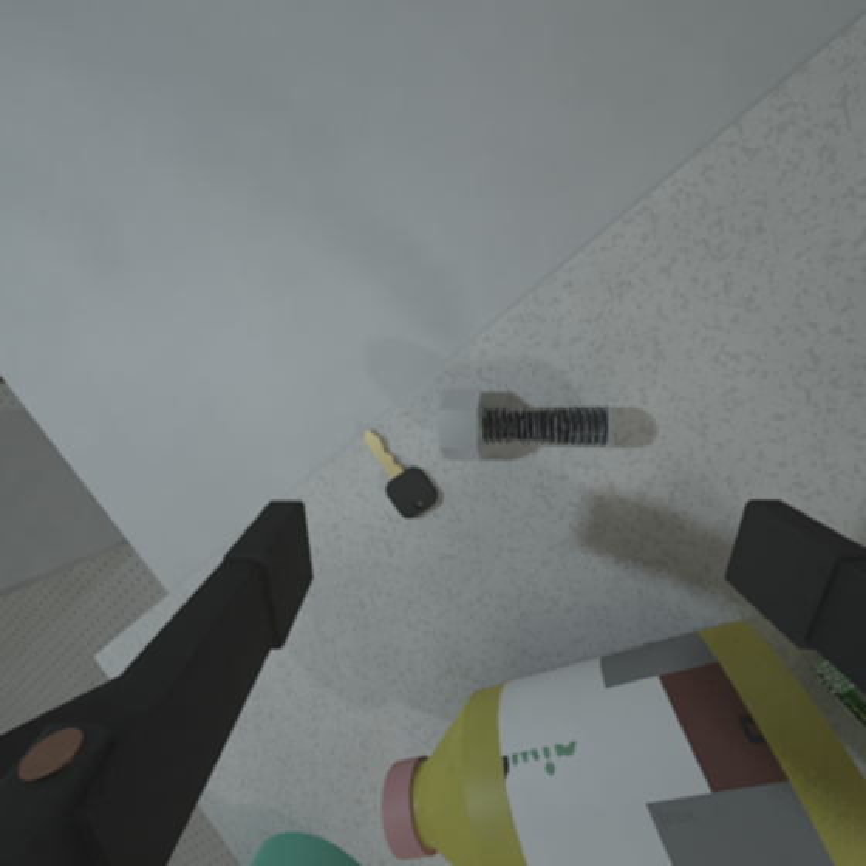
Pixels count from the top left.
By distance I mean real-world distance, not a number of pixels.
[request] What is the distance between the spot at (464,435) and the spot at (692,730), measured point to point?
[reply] about 109 mm
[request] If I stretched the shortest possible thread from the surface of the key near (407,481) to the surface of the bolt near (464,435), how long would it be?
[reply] about 18 mm
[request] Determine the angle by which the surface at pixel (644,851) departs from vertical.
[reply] about 74 deg
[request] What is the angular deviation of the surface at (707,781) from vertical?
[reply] about 54 deg
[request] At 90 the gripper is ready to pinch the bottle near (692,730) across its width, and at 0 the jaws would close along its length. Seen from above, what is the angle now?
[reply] about 27 deg
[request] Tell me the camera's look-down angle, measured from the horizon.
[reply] about 74 deg
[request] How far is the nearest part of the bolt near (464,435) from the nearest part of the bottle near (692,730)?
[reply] about 71 mm
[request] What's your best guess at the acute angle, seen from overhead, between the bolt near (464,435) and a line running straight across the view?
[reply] about 1 deg
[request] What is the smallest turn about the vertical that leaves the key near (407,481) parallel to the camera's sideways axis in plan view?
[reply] about 53 deg
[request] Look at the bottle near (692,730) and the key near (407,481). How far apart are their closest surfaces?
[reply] about 76 mm
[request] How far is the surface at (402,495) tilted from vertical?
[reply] about 90 deg
